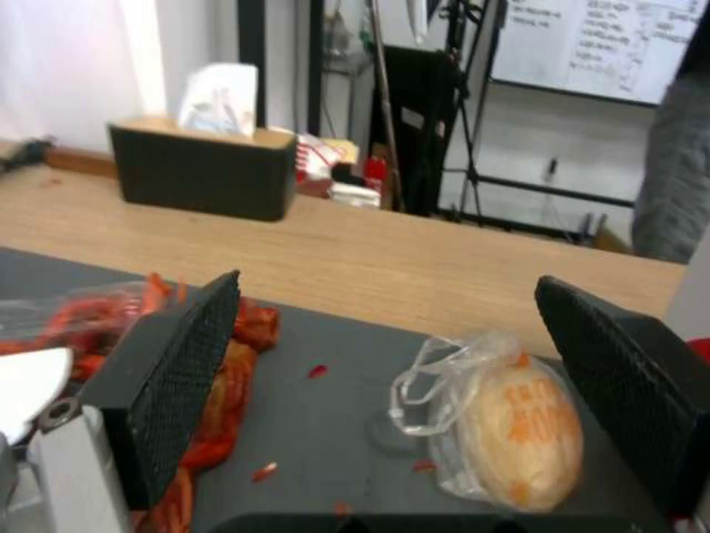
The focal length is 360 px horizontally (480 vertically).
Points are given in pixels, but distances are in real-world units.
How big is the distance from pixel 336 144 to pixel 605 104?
216.1 cm

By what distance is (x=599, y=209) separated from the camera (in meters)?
2.585

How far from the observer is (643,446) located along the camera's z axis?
79 mm

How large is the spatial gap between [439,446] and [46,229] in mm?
475

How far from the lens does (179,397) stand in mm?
83

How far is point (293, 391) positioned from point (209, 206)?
0.291 m

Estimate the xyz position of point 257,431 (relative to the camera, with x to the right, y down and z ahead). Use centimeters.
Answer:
(-6.8, 8.5, 24.7)

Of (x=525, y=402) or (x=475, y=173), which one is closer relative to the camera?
(x=525, y=402)

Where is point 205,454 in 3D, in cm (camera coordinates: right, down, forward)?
(-9.0, 8.4, 21.3)

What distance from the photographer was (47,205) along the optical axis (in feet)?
1.526

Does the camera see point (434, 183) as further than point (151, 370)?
Yes

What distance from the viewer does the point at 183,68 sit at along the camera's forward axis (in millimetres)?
594

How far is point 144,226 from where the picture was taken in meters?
0.449

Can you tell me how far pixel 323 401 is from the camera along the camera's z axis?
272 millimetres

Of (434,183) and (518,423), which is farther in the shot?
(434,183)

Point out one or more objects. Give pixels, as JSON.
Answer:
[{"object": "small clear bag", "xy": [504, 426]}]

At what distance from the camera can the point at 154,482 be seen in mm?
74

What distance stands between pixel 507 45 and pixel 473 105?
1.000 feet
